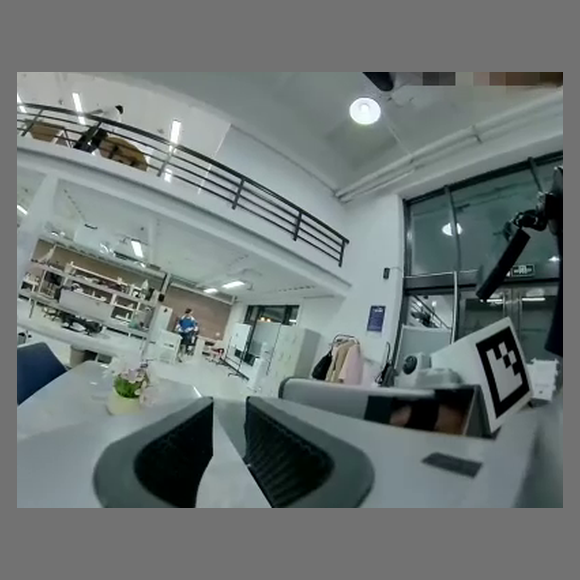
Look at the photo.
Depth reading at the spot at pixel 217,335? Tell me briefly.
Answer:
4.27 m, roughly.
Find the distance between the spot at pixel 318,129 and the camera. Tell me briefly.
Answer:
2.70 m or so.
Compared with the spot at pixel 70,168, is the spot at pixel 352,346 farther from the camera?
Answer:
yes
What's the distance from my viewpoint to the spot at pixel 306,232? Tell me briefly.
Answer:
Maybe 3.01 m.
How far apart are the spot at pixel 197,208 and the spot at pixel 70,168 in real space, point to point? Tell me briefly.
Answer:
Somewhere around 1.51 m.
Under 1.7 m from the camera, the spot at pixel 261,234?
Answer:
no
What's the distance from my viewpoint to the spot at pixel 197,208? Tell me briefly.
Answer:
Approximately 2.00 m.
